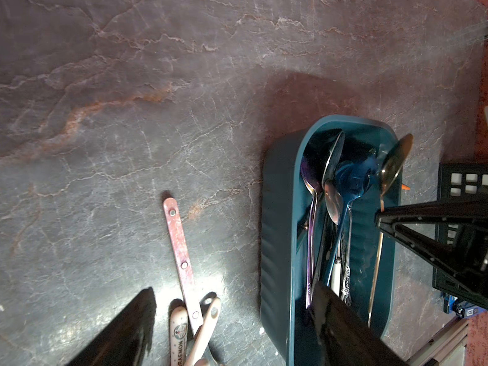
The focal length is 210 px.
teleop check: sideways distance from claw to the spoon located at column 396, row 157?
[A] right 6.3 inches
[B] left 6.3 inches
A

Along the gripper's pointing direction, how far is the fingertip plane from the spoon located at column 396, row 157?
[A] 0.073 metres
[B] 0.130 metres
B

